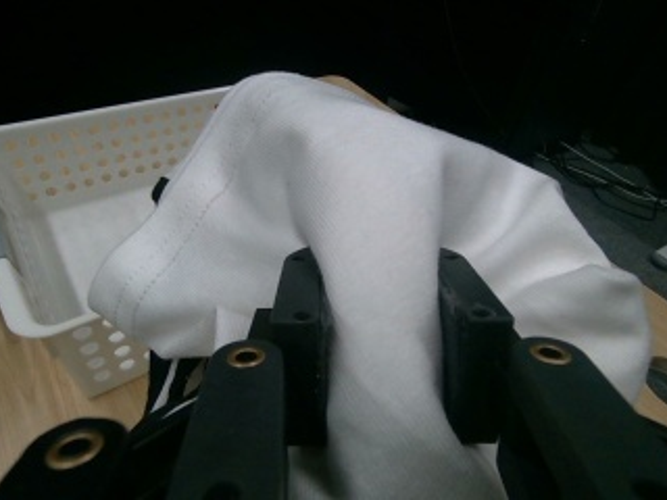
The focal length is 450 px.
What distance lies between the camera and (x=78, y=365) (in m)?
0.250

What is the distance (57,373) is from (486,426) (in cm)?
30.2

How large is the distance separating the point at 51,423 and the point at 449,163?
0.286 meters

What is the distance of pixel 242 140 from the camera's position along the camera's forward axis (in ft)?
0.391

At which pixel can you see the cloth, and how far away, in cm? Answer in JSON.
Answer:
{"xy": [359, 198], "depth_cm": 8.8}

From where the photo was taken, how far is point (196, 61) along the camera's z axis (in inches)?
46.87

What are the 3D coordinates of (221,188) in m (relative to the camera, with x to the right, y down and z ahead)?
(-0.030, -0.016, 0.121)

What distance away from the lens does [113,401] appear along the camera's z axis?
0.926ft

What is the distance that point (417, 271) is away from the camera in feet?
0.272

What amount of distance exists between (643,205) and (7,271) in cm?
206.6

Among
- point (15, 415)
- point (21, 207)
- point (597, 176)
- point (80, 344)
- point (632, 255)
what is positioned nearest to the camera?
point (80, 344)

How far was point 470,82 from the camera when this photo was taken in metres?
1.575

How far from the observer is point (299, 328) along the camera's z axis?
0.070 metres

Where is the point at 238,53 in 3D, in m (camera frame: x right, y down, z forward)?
(-0.264, -0.550, 1.259)

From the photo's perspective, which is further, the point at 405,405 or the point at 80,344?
the point at 80,344

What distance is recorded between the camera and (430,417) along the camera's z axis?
7.5 centimetres

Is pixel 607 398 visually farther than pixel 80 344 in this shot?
No
